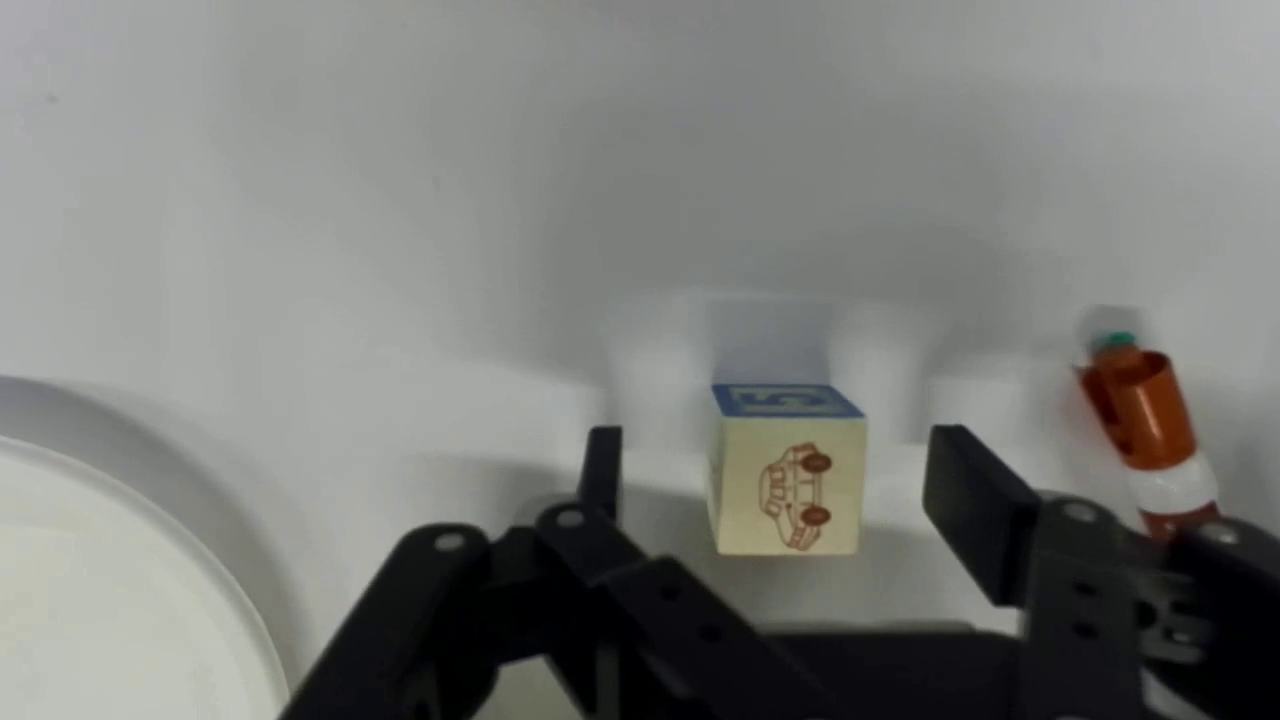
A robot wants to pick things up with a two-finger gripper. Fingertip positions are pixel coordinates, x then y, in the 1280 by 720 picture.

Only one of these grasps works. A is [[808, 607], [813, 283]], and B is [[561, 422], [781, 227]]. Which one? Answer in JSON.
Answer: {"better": "A", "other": "misses"}

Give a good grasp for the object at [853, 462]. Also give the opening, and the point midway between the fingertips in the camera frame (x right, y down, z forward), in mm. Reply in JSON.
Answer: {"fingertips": [[662, 453], [889, 456]], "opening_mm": 52, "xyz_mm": [30, 20, 168]}

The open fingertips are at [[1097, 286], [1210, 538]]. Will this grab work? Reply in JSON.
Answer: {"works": true}

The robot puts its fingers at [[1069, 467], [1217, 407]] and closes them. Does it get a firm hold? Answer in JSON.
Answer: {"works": true}

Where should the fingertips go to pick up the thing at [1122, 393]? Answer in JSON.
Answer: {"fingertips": [[1061, 467], [1221, 391]]}

